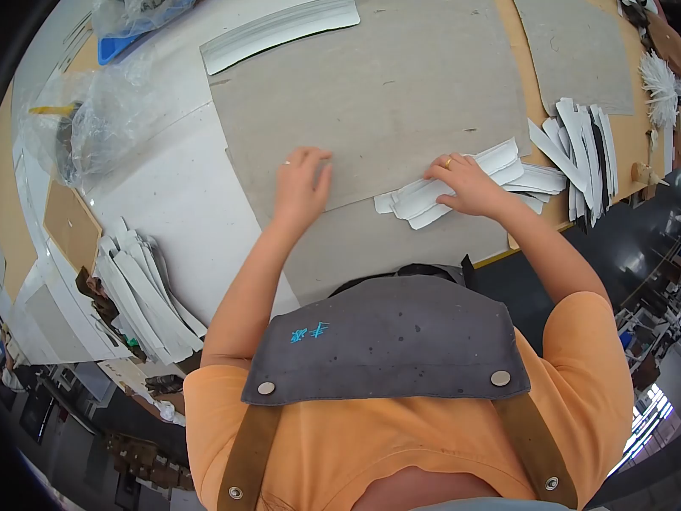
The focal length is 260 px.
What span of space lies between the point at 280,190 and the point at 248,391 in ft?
0.82

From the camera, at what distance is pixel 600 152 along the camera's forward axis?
0.35 metres

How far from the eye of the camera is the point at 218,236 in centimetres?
45.2

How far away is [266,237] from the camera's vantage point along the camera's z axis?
0.33 m

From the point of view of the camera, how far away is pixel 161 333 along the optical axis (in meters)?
0.48

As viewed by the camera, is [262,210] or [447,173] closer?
[447,173]

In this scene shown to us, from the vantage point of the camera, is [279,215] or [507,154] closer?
[279,215]

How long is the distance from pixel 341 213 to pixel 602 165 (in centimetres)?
66.0

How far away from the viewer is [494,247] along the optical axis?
477mm

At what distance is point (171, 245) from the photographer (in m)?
0.45

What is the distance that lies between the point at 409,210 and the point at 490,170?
0.568 ft

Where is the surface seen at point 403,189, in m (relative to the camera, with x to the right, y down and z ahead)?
(0.105, -0.112, 0.426)

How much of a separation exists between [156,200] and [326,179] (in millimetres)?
337

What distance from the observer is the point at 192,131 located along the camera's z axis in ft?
1.17

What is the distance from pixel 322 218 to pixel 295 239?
0.427 feet

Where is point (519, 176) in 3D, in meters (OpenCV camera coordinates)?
(0.337, -0.149, 0.398)

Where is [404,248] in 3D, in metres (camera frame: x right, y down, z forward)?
(0.115, -0.013, 0.465)

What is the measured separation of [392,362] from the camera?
0.18 metres

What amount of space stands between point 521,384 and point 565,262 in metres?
0.21

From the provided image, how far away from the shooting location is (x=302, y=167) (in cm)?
32.9
